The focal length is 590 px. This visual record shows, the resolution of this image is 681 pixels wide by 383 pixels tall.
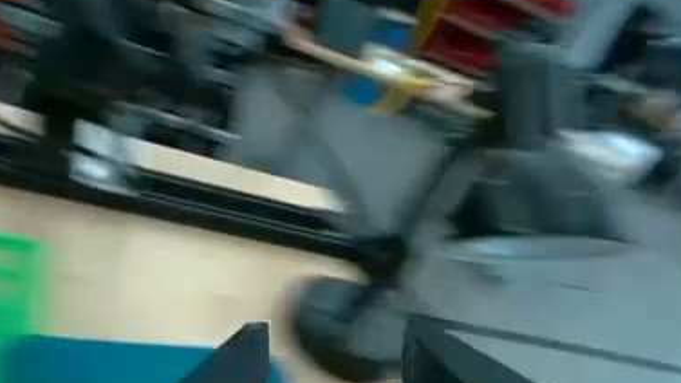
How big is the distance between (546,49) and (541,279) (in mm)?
2799

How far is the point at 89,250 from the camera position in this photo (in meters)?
0.511

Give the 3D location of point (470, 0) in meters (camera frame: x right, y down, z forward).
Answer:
(0.707, -1.050, 3.470)

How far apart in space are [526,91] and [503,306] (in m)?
2.322

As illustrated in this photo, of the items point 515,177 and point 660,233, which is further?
point 660,233

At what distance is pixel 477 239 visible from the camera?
1.234 ft

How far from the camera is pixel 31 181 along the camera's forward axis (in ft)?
1.767

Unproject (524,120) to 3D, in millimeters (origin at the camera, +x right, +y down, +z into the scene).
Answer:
(121, -46, 415)

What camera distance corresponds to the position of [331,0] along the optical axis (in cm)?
207.2

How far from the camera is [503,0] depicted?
11.548 ft

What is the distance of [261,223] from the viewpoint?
657 millimetres

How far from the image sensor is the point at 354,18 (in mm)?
2131

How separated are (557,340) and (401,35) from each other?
1495mm

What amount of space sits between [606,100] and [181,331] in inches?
164.99

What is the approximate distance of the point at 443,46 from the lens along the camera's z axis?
3323 mm

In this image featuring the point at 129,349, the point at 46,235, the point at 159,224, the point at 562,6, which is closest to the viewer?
the point at 129,349

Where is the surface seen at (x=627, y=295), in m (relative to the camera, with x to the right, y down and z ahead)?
(1.550, 0.574, 3.346)

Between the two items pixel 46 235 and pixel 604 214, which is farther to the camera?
pixel 46 235

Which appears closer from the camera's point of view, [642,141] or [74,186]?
[74,186]

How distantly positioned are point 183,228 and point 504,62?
35.5 cm

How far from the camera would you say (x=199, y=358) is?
0.375 m

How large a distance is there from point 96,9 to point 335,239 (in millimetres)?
401

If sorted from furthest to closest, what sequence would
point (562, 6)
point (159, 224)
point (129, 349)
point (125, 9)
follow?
point (562, 6) > point (159, 224) > point (125, 9) > point (129, 349)
